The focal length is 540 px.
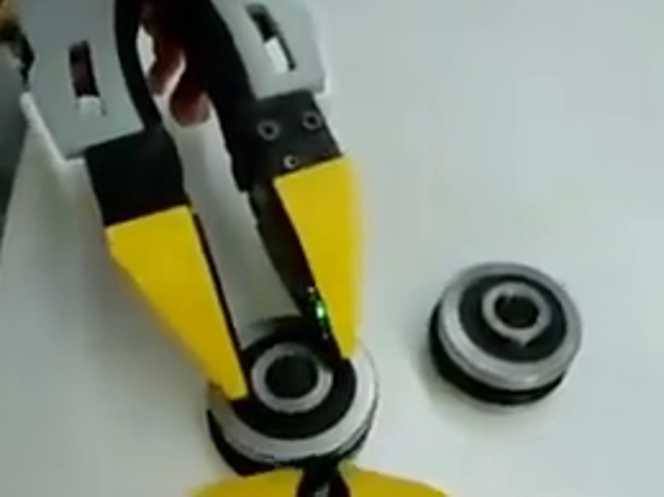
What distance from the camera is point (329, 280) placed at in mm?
127

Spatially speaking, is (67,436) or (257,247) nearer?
(67,436)

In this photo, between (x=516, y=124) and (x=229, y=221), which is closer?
(x=229, y=221)

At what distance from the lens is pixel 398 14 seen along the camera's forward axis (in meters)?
0.33

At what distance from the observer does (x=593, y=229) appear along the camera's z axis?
193mm

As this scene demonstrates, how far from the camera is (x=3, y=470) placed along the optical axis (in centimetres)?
12.3

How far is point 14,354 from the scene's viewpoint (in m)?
0.15

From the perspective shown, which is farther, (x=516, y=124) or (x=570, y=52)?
(x=570, y=52)

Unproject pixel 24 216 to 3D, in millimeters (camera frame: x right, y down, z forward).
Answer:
(-124, -11, 193)

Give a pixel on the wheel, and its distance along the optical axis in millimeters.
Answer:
(296, 393), 125 millimeters

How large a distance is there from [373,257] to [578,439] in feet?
0.29

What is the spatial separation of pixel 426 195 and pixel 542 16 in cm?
23.4

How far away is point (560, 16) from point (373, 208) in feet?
0.87

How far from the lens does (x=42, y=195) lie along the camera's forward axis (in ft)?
0.66

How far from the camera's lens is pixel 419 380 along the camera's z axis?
0.490 feet

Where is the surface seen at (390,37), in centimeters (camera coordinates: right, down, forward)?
(3.6, -12.6, 30.6)

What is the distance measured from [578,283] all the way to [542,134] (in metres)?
0.09

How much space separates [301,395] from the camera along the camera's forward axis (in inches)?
4.90
